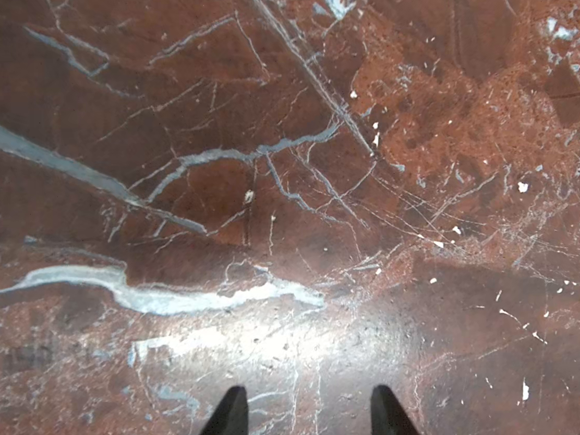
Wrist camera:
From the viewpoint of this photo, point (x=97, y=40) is 5in away.
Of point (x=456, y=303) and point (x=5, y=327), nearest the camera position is point (x=5, y=327).
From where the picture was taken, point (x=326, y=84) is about 6in away.
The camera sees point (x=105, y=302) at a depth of 5in.
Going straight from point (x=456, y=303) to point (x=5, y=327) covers 8in.
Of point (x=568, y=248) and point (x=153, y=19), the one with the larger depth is point (x=568, y=248).
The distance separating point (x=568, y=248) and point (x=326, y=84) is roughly 6in.
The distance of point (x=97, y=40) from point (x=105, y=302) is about 3in.
